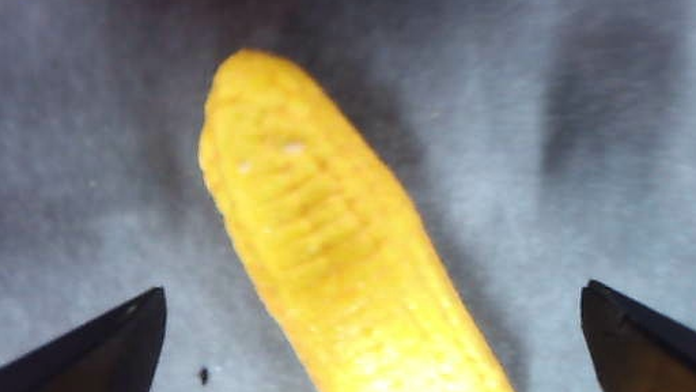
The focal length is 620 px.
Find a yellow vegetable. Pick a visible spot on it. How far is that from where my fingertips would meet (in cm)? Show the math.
Where the fingertips would meet: at (375, 304), depth ≈ 13.3 cm
Yellow vegetable: at (367, 313), depth ≈ 12.4 cm
Forward = object depth - fingertip depth = 12.4 - 13.3 = -0.9 cm
Right of the fingertips ≈ -0.2 cm
Down from the fingertips ≈ 0.0 cm
Total distance = √(forward² + right² + down²) = √((-0.9)² + (-0.2)² + 0.0²) = 0.9 cm
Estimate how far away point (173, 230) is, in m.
0.151
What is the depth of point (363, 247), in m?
0.124
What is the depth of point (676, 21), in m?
0.167
